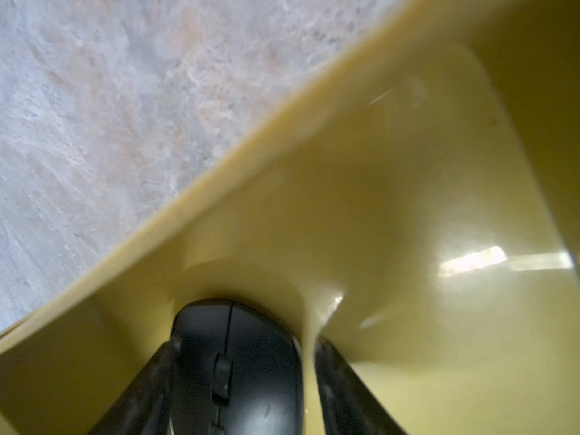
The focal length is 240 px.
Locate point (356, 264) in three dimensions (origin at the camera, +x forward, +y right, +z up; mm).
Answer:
(87, 22, -15)

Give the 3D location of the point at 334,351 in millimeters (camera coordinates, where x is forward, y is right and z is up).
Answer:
(88, 15, -44)

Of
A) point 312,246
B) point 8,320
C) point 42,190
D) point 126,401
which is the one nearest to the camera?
point 126,401

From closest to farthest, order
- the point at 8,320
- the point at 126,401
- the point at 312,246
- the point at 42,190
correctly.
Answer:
the point at 126,401 → the point at 312,246 → the point at 42,190 → the point at 8,320

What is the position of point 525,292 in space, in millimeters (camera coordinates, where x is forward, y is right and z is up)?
(77, 62, -19)

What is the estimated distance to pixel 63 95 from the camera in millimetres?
97

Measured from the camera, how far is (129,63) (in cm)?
8.4

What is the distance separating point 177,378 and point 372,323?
2.99 inches

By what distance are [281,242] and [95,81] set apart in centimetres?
9.9

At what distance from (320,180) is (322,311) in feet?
0.153

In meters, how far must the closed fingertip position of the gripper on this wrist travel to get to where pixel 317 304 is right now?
0.031

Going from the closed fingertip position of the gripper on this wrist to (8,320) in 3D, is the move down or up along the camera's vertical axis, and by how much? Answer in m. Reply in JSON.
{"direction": "down", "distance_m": 0.050}

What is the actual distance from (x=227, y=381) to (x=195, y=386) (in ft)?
0.046

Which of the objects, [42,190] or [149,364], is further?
[42,190]

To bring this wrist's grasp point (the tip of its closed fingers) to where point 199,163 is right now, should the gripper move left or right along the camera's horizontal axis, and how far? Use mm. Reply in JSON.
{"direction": "left", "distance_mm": 20}

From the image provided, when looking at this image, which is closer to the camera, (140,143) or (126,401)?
(126,401)

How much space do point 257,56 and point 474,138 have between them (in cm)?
6.1

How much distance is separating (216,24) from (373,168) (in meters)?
0.063

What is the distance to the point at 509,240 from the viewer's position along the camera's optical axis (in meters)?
0.073

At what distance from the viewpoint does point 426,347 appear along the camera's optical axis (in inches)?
3.56

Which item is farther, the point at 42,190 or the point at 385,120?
the point at 42,190

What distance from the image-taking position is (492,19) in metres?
0.059

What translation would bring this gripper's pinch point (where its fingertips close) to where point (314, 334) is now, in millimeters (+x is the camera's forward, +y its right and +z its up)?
(5, 23, 8)

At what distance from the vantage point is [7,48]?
9.7cm

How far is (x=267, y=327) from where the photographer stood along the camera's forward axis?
0.091m

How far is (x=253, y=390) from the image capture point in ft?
0.291

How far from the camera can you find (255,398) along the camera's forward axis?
0.088m
